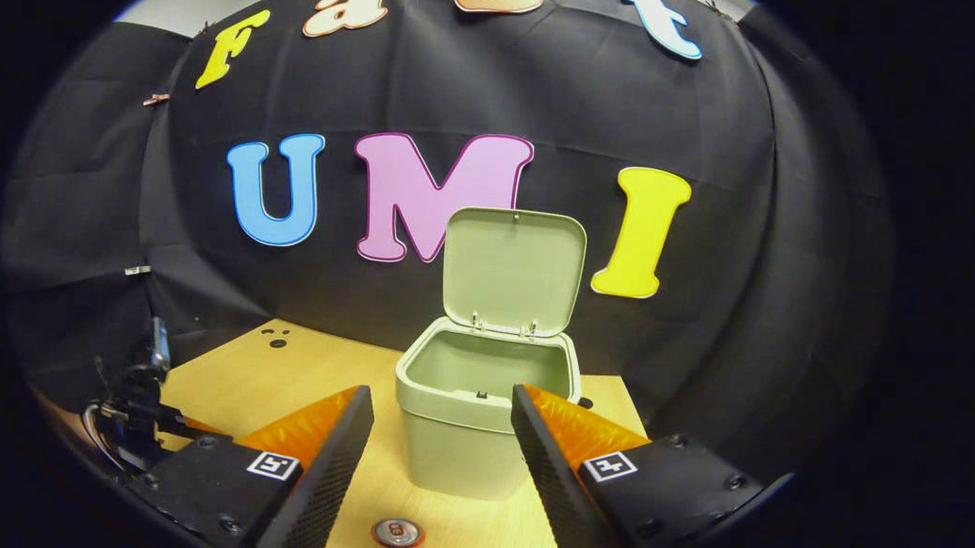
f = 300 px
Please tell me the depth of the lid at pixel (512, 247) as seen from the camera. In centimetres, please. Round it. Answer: approximately 39 cm
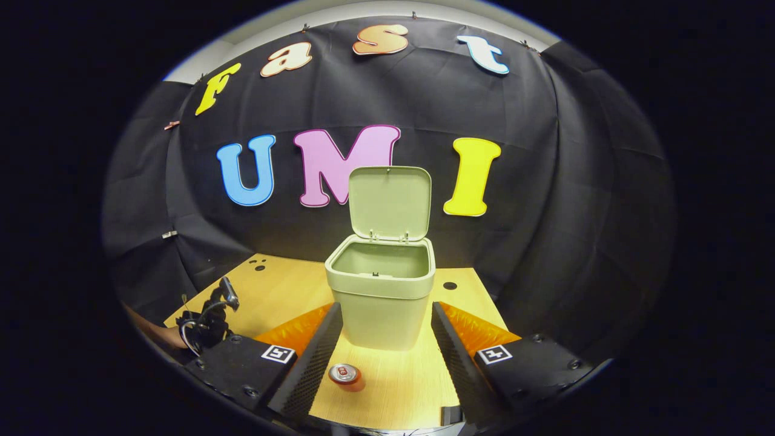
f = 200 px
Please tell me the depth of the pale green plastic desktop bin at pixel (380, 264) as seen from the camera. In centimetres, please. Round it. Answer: approximately 51 cm
